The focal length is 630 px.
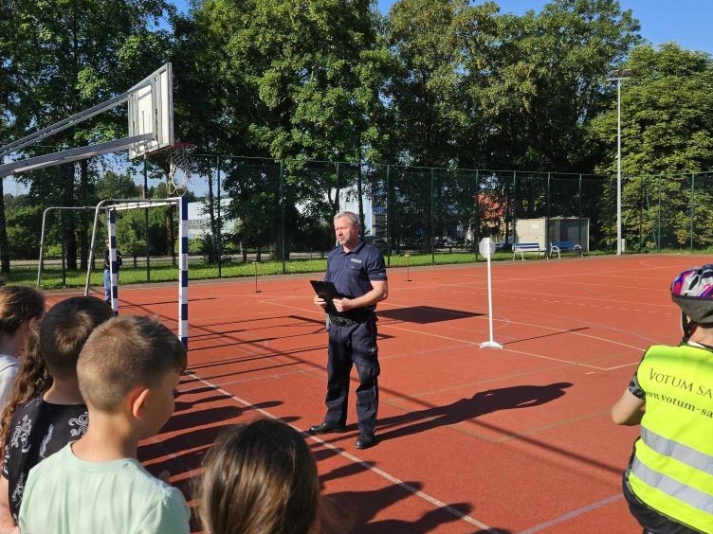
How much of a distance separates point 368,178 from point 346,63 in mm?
6205

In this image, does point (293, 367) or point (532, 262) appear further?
point (532, 262)

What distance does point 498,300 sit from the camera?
14.9 metres

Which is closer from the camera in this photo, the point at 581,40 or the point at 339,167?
the point at 339,167

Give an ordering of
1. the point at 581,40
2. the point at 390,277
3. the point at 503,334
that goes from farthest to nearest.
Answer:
the point at 581,40 → the point at 390,277 → the point at 503,334

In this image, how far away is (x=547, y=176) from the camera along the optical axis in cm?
3335

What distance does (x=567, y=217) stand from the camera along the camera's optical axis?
1351 inches

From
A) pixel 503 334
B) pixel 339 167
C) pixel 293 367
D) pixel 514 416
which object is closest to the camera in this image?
pixel 514 416

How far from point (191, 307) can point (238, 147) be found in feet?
65.1

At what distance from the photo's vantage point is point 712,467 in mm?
2060

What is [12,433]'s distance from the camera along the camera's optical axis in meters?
2.11

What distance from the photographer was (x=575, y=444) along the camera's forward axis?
5243 millimetres

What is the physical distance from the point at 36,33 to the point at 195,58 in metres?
6.43

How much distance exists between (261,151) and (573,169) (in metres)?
22.1

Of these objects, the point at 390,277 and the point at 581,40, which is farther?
the point at 581,40

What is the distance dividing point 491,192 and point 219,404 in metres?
26.9

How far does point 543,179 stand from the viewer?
3326 centimetres

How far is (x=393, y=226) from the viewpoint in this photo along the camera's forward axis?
93.8ft

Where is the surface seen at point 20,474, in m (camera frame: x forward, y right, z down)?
(2.05, -1.10, 0.68)

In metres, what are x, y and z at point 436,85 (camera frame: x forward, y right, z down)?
(36.78, 4.68, -10.64)

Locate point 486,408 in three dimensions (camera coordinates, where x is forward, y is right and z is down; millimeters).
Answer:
(6247, 1276, 1388)

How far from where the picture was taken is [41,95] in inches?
974

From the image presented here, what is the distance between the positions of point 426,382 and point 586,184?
31.3 metres
